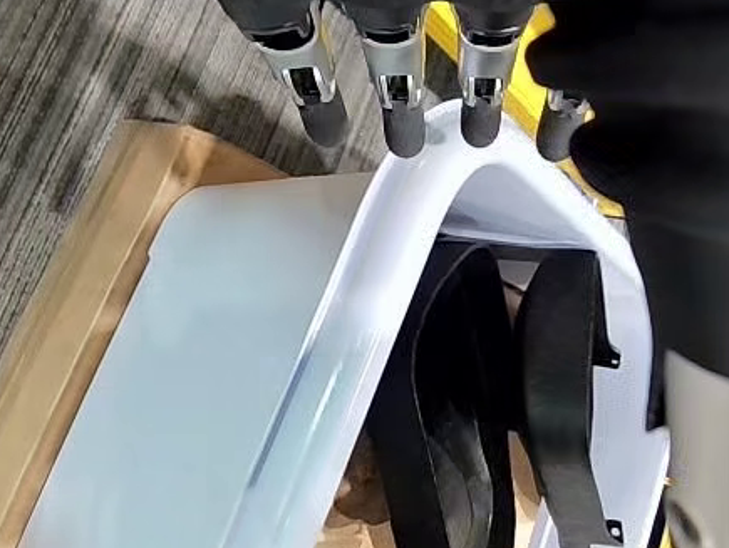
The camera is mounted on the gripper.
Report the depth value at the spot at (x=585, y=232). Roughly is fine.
29 cm
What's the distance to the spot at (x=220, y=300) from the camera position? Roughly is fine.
30 cm
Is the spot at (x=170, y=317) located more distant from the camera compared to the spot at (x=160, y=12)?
No
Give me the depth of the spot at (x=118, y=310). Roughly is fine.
40 cm
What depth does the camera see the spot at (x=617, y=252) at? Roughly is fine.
31 cm
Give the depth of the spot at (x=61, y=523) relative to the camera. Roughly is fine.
34 cm
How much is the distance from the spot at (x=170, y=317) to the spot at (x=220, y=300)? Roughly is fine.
6 cm
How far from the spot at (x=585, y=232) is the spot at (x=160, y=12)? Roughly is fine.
48 cm
